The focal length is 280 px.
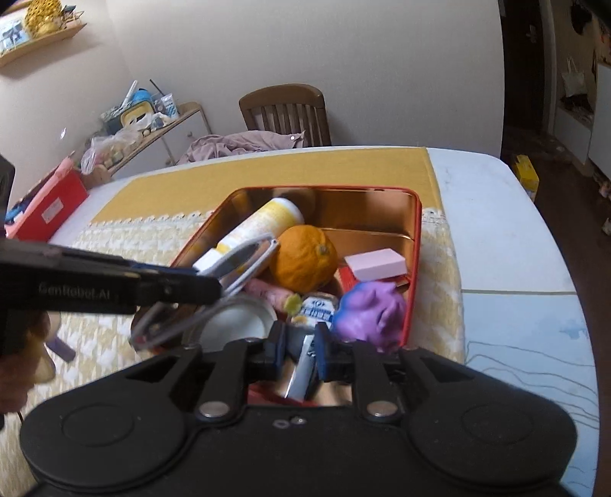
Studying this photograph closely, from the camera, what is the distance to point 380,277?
7.90 inches

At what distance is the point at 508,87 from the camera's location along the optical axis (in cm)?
166.8

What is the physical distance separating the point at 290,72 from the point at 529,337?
1137 mm

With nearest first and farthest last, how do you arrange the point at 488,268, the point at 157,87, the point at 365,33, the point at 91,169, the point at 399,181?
the point at 488,268
the point at 399,181
the point at 91,169
the point at 365,33
the point at 157,87

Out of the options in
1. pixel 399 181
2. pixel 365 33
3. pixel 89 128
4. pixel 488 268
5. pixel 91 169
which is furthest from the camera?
pixel 89 128

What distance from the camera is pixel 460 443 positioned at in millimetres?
41

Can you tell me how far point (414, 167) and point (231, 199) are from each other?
251 millimetres

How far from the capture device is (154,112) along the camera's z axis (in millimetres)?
1005

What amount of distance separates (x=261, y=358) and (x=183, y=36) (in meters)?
1.36

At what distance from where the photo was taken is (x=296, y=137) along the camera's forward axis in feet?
2.71

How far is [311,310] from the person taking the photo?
0.20 m

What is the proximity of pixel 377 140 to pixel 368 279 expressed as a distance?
3.401 feet

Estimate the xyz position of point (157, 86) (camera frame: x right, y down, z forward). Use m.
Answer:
(-0.680, -0.836, 1.050)

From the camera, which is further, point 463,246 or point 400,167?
point 400,167

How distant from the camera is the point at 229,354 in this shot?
8.3 cm

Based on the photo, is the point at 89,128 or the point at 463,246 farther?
the point at 89,128

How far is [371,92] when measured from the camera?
92.5 centimetres

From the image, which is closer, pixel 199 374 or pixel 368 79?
pixel 199 374

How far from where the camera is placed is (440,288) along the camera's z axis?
0.716 ft

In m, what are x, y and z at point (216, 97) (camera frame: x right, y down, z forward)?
(-0.370, -0.726, 1.081)

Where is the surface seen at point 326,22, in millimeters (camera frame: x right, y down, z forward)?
(97, -862, 758)

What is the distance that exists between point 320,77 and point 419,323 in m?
1.05

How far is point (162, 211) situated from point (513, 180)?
1.791 feet
